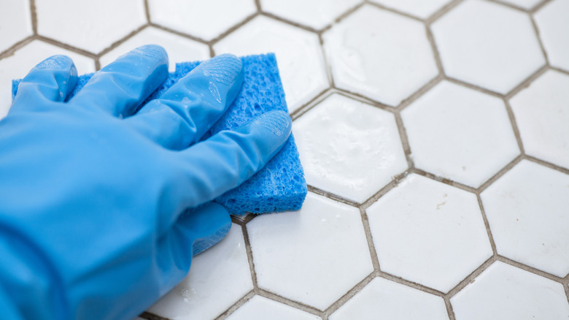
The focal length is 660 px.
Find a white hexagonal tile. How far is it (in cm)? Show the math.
Location: (311, 250)
Edge pixels: (254, 253), (368, 248)
Apparent size = sqrt((368 - 254)^2 + (253 - 248)^2) = 114 px
True size ≈ 5.2 cm
Distance from the camera = focal length * true size / apparent size = 660 * 5.2 / 114 = 30.1 cm
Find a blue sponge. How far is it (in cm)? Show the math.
Location: (244, 108)
Edge pixels: (187, 62), (303, 200)
Apparent size = sqrt((303 - 187)^2 + (200 - 62)^2) = 180 px
True size ≈ 8.1 cm
Distance from the camera = focal length * true size / apparent size = 660 * 8.1 / 180 = 29.7 cm
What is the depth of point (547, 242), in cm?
31.2
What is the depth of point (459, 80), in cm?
33.3
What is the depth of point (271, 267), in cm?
29.9
